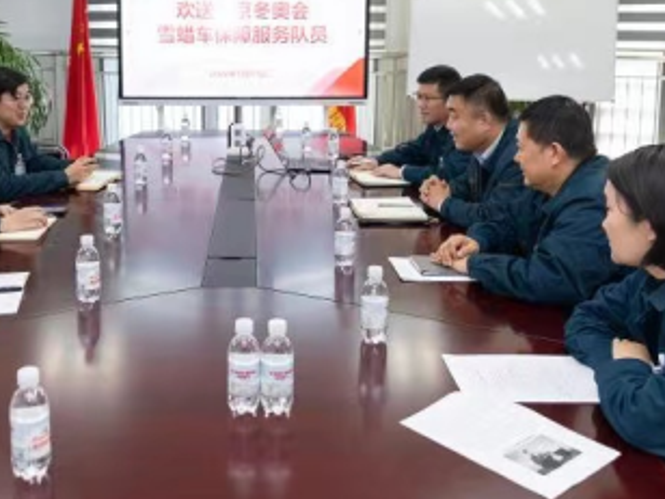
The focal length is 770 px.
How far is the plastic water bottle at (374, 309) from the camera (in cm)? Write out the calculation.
Opposite edges: (373, 265), (373, 344)
True span ≈ 16.1 cm
Apparent span = 344 − 265 = 79 px
Distance from the camera = focal length × true span ÷ apparent span = 770 × 16.1 ÷ 79 = 156.9 cm
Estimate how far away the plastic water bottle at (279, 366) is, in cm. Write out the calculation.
Opposite edges: (277, 317), (277, 416)
True span ≈ 16.3 cm
Apparent span = 416 − 317 = 99 px
Distance from the camera = focal length × true span ÷ apparent span = 770 × 16.3 ÷ 99 = 126.8 cm
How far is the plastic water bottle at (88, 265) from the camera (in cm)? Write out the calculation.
Opposite edges: (87, 233), (89, 305)
True span ≈ 16.3 cm
Apparent span = √((89 − 87)² + (305 − 233)²) = 72 px
Distance from the camera = focal length × true span ÷ apparent span = 770 × 16.3 ÷ 72 = 174.3 cm
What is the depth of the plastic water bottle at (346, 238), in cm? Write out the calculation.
Opposite edges: (346, 206), (344, 270)
True span ≈ 17.6 cm
Apparent span = √((346 − 344)² + (270 − 206)²) = 64 px
Distance from the camera = focal length × true span ÷ apparent span = 770 × 17.6 ÷ 64 = 211.8 cm
